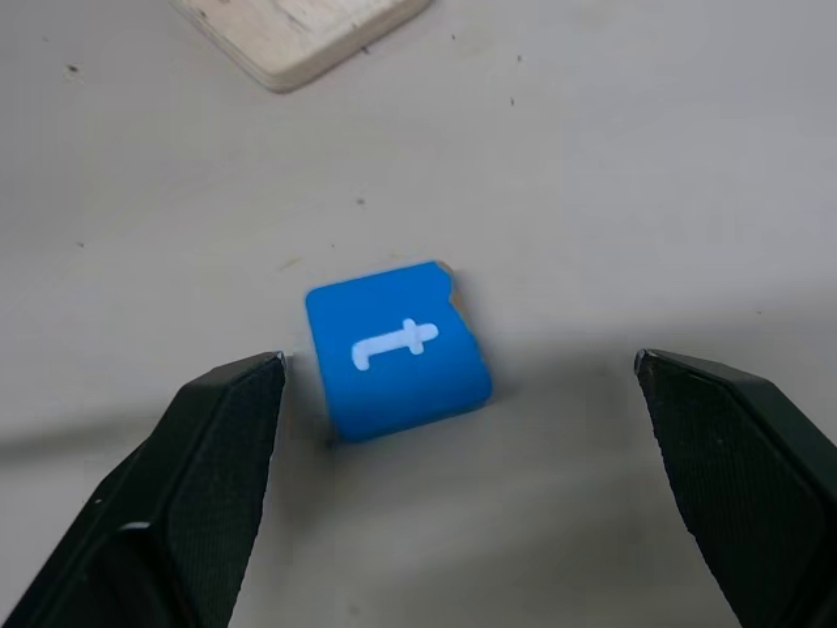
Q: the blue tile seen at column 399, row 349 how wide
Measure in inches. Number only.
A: 1.1
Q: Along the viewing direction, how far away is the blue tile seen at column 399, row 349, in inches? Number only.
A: 3.8
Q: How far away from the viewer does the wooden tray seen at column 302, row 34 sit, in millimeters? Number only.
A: 133
